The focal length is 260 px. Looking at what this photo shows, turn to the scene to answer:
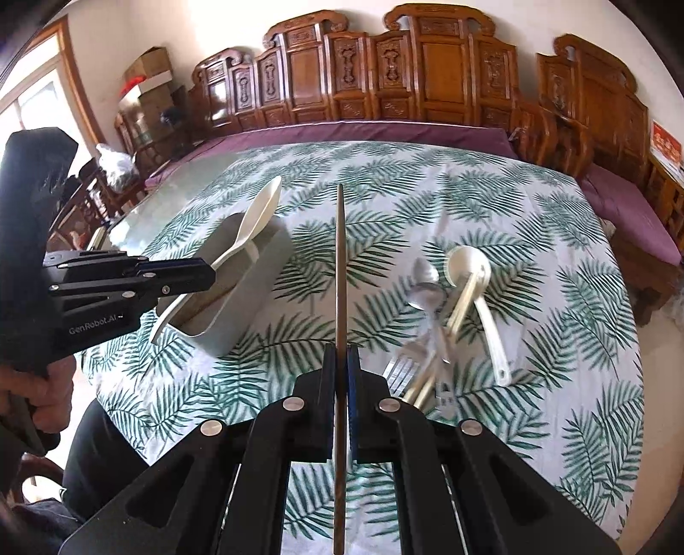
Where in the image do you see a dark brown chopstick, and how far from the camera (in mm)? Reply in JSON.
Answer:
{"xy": [340, 265], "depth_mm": 148}

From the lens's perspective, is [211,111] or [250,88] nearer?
[250,88]

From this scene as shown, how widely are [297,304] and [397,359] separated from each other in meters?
0.141

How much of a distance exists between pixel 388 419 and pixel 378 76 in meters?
1.371

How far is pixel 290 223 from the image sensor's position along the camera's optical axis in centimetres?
43.2

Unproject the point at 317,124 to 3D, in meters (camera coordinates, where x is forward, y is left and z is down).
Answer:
(1.143, 0.116, -0.825)

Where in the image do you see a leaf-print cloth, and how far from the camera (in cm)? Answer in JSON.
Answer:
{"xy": [427, 192], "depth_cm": 43.2}

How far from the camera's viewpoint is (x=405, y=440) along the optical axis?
6.4cm

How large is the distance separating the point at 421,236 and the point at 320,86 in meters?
1.227

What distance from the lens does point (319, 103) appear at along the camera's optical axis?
1140mm

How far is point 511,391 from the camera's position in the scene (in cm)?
21.0

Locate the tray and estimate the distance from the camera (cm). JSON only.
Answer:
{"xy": [240, 316], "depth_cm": 29.6}

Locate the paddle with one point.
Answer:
[256,217]

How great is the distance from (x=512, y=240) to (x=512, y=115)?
96.8cm

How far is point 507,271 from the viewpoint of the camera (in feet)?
0.977

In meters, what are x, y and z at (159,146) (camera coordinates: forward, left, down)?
(1.330, 1.274, -0.999)

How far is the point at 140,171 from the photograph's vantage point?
1283mm

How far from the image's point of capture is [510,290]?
282 millimetres

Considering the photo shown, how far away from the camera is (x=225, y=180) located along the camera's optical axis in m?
0.625

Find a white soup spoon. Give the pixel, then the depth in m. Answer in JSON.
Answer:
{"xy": [470, 265], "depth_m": 0.295}

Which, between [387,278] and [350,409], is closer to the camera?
[350,409]

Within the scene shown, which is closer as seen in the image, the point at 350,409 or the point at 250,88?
the point at 350,409
